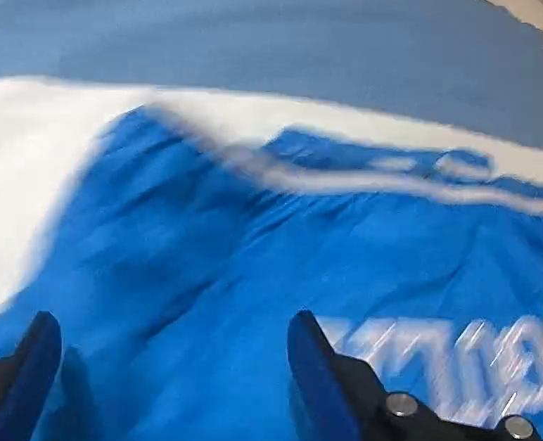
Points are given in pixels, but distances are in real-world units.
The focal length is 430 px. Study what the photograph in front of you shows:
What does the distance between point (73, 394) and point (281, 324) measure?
8.9 centimetres

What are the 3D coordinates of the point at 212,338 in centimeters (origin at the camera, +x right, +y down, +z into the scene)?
(-2.2, 4.7, 16.7)

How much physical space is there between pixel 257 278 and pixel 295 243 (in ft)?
0.088

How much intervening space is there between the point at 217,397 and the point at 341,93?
230 mm

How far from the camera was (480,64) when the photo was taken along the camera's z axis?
41.9 cm

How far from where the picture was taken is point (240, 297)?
0.594ft

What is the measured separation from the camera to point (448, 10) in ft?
1.527

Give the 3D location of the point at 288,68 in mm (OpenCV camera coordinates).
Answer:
(15, -108, 298)

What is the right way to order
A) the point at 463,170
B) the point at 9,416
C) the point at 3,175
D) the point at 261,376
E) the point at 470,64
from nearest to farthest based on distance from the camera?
the point at 9,416, the point at 261,376, the point at 3,175, the point at 463,170, the point at 470,64

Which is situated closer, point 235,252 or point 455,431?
point 455,431

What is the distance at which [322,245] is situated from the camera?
0.207 meters

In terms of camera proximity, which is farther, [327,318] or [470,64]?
[470,64]

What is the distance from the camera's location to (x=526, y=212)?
28.3 centimetres

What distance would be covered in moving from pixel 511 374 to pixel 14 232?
0.947 ft

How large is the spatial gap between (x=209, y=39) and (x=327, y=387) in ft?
0.848

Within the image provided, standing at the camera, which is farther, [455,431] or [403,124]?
[403,124]

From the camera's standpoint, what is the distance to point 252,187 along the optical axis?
20.9 cm

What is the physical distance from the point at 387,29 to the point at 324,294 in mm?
297

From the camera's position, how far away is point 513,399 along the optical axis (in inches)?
8.07

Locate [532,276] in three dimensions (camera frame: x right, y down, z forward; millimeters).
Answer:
(180, 37, 252)

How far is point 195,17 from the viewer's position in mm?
294

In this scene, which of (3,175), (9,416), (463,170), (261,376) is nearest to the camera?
(9,416)

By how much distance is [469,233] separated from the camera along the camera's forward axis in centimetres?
24.9
